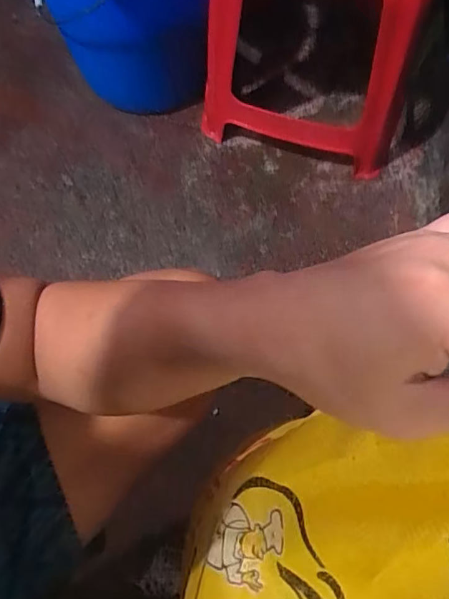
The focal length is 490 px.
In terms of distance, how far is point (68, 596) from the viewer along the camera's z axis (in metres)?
0.678

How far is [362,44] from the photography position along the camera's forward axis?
3.470 feet

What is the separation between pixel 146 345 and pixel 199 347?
0.049 meters

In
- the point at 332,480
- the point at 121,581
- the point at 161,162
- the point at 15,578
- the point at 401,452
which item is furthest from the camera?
the point at 161,162

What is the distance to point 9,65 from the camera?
977 millimetres

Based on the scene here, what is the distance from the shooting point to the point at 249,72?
965 millimetres

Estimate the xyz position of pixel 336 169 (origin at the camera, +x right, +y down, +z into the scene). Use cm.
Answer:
(21.1, -24.4, 88.9)

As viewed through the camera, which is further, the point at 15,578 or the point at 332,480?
the point at 15,578

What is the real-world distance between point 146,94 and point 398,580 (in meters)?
0.806

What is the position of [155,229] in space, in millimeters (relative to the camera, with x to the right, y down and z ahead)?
(-120, -125, 852)

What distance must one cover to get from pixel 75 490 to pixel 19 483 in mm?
45

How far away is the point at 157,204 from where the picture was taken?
34.25 inches

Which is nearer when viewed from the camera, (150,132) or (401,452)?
(401,452)

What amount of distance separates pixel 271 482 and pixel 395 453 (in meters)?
0.095

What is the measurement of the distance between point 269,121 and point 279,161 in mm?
98

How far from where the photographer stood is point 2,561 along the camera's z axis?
0.436 meters

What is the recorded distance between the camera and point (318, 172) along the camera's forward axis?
89.3 centimetres

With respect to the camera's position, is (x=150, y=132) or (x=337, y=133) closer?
(x=337, y=133)

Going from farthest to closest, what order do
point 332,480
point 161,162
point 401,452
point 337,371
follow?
point 161,162, point 332,480, point 401,452, point 337,371

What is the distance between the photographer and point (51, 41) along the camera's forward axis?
0.986 m

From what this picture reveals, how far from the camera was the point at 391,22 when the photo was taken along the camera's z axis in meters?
0.607

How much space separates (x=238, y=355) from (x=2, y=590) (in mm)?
363

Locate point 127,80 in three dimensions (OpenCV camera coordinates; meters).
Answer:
(-0.168, -0.379, 0.812)
